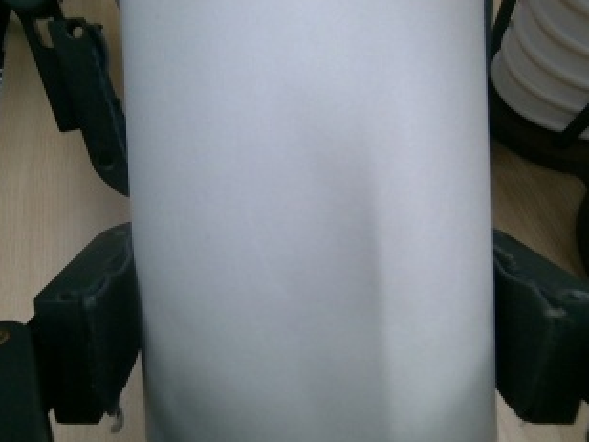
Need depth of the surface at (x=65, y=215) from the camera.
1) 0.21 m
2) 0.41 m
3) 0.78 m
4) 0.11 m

1) 0.21 m

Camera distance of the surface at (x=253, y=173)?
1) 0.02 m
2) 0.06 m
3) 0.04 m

2) 0.06 m

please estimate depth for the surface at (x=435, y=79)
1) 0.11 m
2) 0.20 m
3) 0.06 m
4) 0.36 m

3) 0.06 m

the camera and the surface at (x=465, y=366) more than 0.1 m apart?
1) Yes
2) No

2) No

